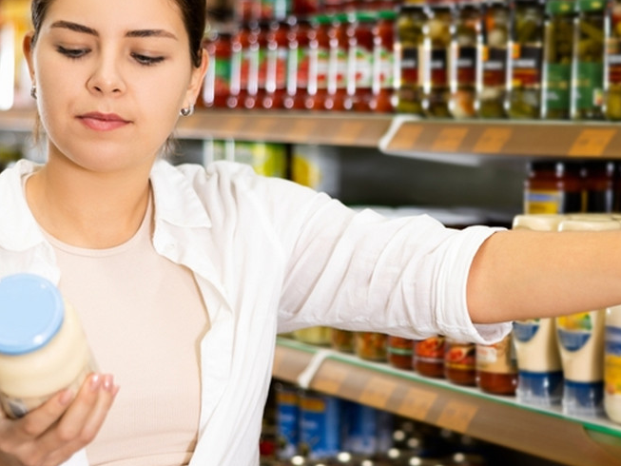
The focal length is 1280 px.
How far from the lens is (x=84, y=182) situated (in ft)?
5.36

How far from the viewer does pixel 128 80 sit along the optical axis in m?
1.55

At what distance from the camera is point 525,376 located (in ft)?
6.88

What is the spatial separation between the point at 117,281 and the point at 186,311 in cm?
10

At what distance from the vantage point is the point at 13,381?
118cm

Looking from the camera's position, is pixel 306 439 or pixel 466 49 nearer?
pixel 466 49

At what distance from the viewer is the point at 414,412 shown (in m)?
2.36

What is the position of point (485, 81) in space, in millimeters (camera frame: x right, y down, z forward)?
(318, -276, 2319)

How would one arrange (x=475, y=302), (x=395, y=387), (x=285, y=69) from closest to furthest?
(x=475, y=302) → (x=395, y=387) → (x=285, y=69)

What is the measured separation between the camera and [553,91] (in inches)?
85.4

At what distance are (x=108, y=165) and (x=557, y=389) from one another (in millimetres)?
898

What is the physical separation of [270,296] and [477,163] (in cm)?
158

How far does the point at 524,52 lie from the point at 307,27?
87 cm

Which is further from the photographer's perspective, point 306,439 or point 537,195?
point 306,439

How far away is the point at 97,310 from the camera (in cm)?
160

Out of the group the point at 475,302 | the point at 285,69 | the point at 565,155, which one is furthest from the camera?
the point at 285,69

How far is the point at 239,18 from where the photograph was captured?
10.8ft

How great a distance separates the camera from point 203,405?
1607 mm

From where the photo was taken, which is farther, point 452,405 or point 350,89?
point 350,89

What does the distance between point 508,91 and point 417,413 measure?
0.61 meters

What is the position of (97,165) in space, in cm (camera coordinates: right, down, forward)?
(-26, -8, 157)

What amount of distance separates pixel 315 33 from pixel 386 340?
76 centimetres

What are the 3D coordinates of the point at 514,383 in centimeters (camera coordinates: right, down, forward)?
(35, 26, 219)
